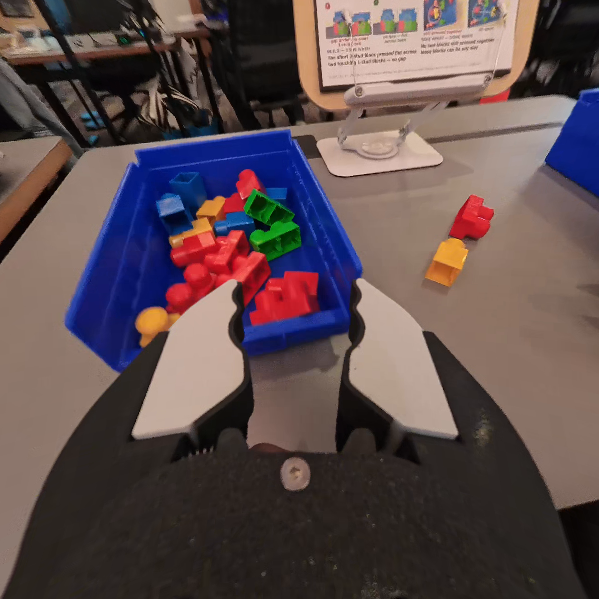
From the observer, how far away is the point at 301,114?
6.345ft

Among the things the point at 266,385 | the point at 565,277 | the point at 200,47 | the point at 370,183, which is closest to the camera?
the point at 266,385

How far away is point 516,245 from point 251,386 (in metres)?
0.423

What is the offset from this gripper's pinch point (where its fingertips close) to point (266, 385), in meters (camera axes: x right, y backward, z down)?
(-0.030, -0.099, 0.092)

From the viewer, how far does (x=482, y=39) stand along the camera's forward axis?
35.2 cm

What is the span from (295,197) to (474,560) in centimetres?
37.1

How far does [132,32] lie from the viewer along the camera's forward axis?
1.836 meters

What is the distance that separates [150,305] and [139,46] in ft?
7.186

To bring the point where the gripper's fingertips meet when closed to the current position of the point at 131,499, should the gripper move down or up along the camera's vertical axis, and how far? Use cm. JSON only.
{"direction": "down", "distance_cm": 4.6}

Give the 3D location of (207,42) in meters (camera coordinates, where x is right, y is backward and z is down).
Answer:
(-0.721, -1.971, -2.018)

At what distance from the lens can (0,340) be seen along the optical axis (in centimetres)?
28.3

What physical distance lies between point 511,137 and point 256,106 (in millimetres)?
1483

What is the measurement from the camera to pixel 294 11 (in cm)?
32.1

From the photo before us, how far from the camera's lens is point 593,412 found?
216 mm

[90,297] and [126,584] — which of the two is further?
[90,297]

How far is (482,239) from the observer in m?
0.353

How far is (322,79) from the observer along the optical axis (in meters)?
0.345

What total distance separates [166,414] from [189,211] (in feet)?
1.186

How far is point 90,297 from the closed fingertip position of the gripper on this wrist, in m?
0.170

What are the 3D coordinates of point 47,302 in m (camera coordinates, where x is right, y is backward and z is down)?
(-0.316, -0.315, 0.003)

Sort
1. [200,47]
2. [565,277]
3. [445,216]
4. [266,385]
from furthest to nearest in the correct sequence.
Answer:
[200,47] → [445,216] → [565,277] → [266,385]

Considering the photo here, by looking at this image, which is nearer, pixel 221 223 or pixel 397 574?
pixel 397 574

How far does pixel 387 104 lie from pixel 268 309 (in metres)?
0.364

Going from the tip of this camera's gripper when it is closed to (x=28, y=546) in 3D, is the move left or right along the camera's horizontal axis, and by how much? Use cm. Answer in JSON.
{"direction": "left", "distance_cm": 4.6}

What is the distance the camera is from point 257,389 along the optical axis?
24.0 cm

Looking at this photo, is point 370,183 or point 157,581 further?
point 370,183

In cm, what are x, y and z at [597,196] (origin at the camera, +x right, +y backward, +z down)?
(47.4, -40.0, -16.4)
